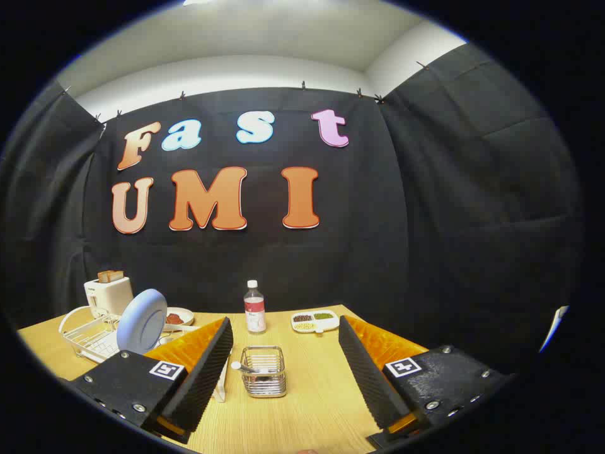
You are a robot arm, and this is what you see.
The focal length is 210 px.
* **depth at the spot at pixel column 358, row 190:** 919 mm
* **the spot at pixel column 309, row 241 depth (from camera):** 866 mm
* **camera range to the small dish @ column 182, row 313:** 612 mm
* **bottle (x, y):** column 254, row 307
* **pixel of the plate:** column 142, row 321
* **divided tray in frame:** True
